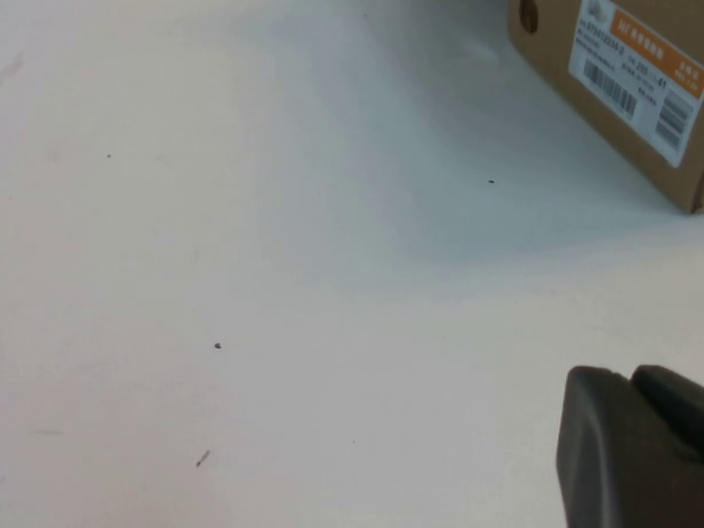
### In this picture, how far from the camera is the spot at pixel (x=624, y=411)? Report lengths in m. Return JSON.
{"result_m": 0.094}

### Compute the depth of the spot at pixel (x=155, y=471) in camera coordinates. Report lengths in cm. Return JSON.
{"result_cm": 23.2}

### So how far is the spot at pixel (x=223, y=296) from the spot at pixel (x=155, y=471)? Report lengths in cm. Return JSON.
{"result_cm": 8.4}

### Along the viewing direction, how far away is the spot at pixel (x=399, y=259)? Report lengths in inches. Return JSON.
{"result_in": 12.3}

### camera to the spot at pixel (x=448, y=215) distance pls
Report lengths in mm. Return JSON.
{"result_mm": 337}

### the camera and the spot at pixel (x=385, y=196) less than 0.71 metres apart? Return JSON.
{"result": true}

